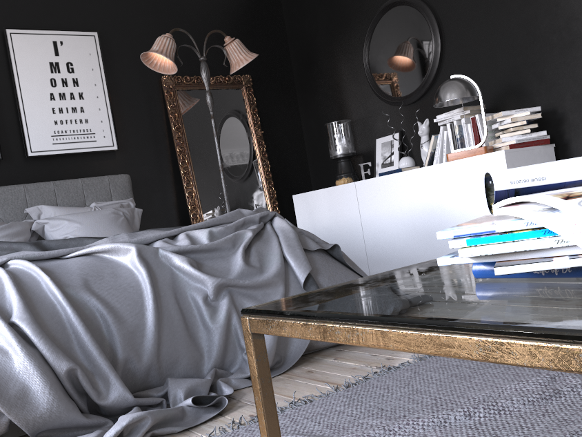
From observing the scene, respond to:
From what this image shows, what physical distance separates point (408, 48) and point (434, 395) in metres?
3.84

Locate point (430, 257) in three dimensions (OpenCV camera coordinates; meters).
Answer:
(1.04, 0.29, 4.56)

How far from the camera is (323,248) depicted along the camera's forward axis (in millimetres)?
3262

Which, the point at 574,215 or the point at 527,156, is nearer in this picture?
the point at 574,215

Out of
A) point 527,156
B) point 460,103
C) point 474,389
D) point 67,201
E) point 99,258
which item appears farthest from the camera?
point 67,201

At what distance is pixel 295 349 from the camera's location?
9.43ft

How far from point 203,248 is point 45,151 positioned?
2813 millimetres

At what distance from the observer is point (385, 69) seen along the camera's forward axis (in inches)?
218

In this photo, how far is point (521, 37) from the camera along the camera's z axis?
14.6ft

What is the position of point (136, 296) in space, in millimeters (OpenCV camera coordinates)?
(-666, 337, 2630)

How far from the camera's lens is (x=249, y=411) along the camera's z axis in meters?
2.26

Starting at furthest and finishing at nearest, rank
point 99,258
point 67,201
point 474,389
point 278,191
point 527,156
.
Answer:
point 278,191, point 67,201, point 527,156, point 99,258, point 474,389

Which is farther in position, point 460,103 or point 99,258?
point 460,103

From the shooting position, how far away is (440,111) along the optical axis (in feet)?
16.8

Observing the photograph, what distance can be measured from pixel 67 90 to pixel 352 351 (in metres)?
3.65

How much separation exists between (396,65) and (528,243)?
499 cm

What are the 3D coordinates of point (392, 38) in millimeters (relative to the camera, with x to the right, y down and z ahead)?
(893, -1579, 5415)

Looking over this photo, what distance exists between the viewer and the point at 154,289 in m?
2.66

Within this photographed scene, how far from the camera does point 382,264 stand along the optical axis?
4.99 metres

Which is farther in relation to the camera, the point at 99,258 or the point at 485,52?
the point at 485,52

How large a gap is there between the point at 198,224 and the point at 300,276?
649 mm

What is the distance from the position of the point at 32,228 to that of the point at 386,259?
275 cm

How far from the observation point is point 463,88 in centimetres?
417
